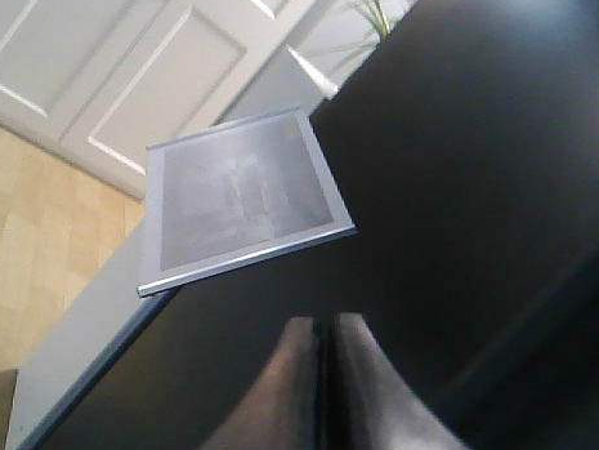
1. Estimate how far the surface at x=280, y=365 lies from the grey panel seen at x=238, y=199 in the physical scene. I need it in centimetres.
approx. 59.1 centimetres
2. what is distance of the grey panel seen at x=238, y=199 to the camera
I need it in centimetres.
approx. 68.4 centimetres
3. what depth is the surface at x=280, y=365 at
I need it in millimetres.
approx. 98 millimetres
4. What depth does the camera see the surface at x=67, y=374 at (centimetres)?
approx. 162.6 centimetres
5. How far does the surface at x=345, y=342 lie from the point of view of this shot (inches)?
approx. 4.2 inches
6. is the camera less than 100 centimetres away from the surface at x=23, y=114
no
